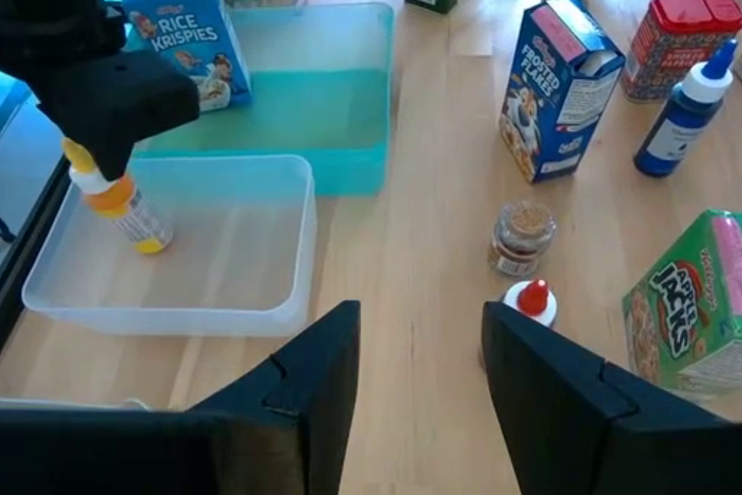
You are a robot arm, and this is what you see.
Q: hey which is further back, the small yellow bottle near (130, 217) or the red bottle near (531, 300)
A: the small yellow bottle
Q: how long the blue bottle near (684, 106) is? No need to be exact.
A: roughly 0.12 metres
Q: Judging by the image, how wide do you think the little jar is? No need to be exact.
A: roughly 0.04 metres
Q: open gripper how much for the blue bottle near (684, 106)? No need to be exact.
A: roughly 0.03 metres
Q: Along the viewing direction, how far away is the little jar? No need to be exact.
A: roughly 0.32 metres
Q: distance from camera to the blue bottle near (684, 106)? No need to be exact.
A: roughly 0.34 metres
